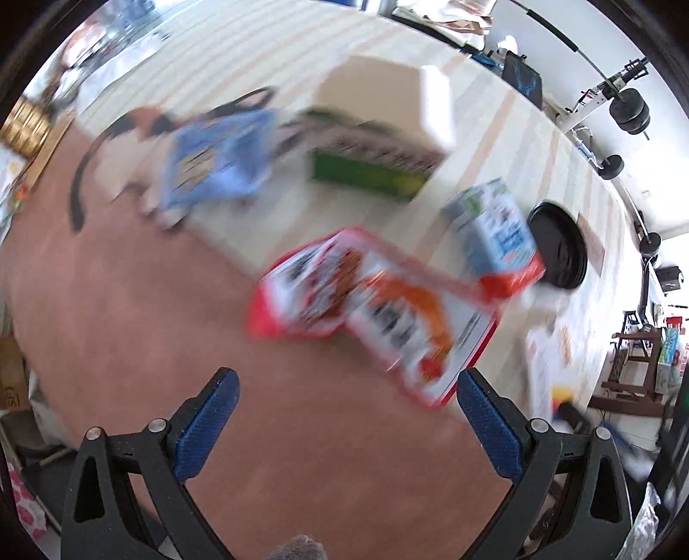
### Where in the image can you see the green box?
(x=370, y=168)

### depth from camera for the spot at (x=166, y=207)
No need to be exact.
Somewhere near 172 millimetres.

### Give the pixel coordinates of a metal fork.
I'd need a view that shows the metal fork, and this one doesn't.

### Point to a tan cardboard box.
(x=379, y=90)

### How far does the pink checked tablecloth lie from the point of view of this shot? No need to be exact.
I can't see the pink checked tablecloth here.

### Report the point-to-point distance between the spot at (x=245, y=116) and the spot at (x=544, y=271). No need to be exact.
283 millimetres

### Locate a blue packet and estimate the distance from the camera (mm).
(x=215, y=159), 164 millimetres

